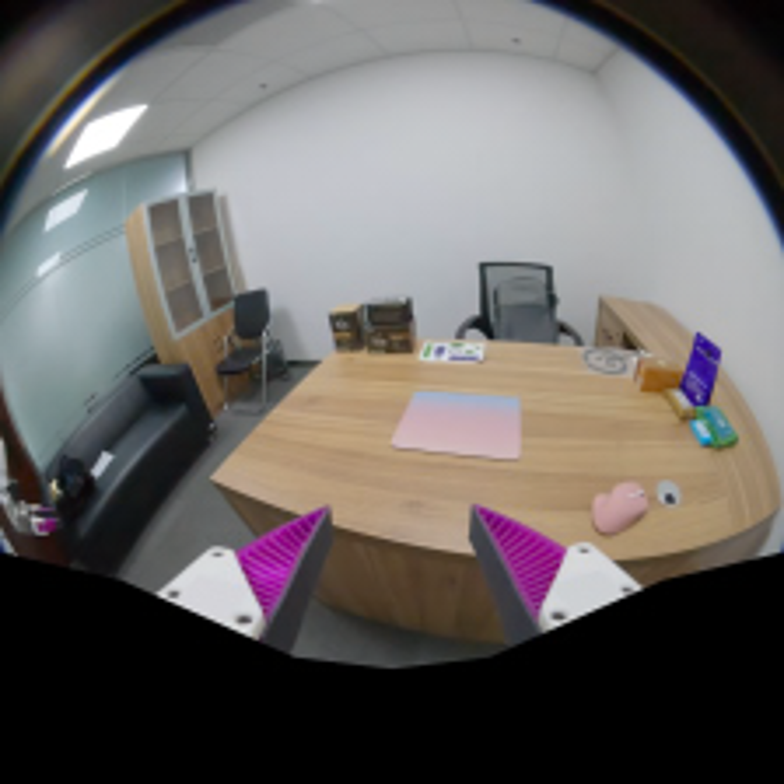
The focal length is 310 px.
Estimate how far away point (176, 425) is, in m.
1.56
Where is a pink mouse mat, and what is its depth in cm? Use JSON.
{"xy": [460, 425], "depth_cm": 64.1}
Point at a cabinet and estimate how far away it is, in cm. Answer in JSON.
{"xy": [194, 253], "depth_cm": 184.7}
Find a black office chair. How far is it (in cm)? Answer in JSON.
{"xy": [523, 306], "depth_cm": 139.0}
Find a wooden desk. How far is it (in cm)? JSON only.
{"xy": [351, 456], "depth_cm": 60.4}
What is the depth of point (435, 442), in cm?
60.3
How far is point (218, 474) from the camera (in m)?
0.59
